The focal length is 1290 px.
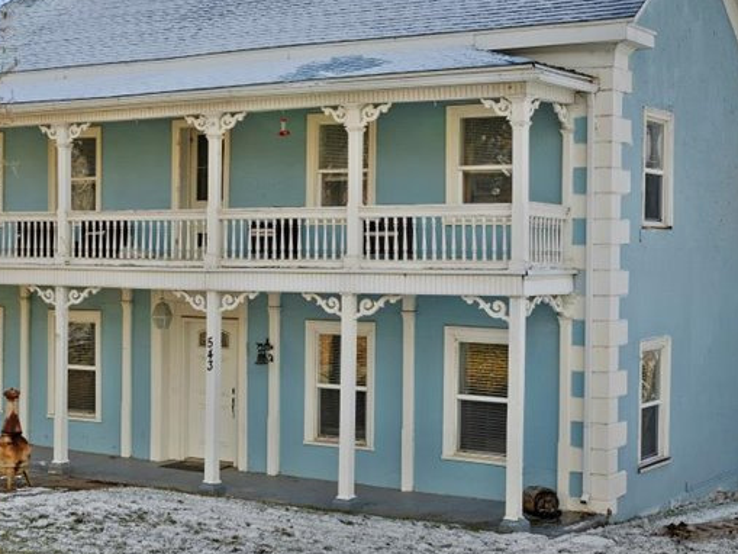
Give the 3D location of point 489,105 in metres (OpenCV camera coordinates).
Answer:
(1.48, -2.13, 15.97)

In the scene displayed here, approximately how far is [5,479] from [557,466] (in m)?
7.59

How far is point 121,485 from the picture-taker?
18266 millimetres

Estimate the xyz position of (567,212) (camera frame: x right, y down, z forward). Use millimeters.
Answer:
(2607, -856, 17143)

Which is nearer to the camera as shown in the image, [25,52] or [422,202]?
[422,202]

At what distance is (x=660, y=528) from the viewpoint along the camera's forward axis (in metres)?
17.1

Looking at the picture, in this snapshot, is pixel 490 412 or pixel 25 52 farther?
pixel 25 52

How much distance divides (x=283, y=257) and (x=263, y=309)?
5.14 ft

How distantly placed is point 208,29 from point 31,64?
146 inches

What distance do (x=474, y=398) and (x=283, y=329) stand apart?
3.21m

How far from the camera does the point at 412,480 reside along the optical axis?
18.0 m

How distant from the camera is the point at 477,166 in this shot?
17.8 m

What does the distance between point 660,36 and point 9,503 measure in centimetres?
1109

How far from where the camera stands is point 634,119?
17.9 metres

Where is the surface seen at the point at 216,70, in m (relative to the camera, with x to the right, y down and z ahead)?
(-2.38, -3.23, 19.95)

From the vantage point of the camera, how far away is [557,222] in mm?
16996

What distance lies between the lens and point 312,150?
62.3ft

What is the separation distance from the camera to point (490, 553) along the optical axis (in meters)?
14.4

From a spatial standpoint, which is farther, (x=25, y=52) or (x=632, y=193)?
(x=25, y=52)

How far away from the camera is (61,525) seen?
1438 centimetres

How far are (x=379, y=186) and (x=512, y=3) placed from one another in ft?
10.4
